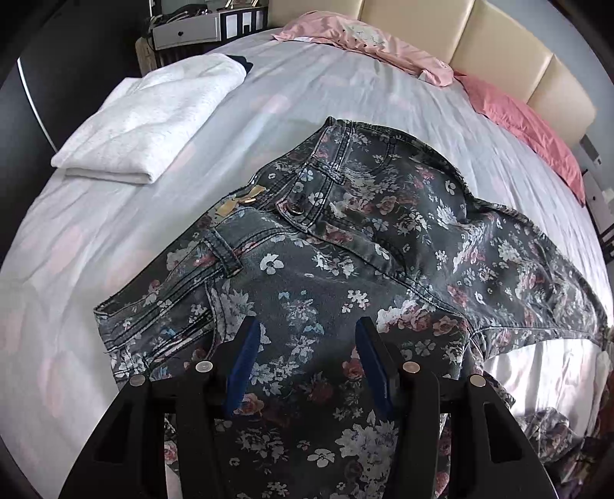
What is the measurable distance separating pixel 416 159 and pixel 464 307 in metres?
0.190

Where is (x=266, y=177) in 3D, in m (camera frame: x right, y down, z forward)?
(-0.043, -0.087, 0.235)

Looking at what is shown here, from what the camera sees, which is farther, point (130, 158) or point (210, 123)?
point (210, 123)

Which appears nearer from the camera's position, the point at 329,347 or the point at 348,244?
the point at 329,347

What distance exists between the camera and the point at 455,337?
148 mm

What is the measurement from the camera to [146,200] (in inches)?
8.73

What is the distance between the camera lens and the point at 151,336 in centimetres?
14.7

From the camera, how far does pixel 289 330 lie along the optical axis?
15.7 centimetres

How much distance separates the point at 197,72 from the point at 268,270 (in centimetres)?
38.2

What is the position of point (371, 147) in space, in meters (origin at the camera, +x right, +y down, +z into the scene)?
(0.085, -0.149, 0.278)

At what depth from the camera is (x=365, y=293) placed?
0.172 m

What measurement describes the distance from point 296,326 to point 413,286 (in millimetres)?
104

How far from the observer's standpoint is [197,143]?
0.870 ft

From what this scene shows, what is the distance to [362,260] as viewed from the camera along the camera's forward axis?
189 millimetres

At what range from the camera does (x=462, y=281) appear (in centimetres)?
21.6

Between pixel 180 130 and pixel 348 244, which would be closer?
pixel 348 244

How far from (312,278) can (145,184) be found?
23.7cm

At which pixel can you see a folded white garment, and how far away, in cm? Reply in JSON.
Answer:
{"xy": [150, 115], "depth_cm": 22.6}

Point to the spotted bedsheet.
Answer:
[96,246]
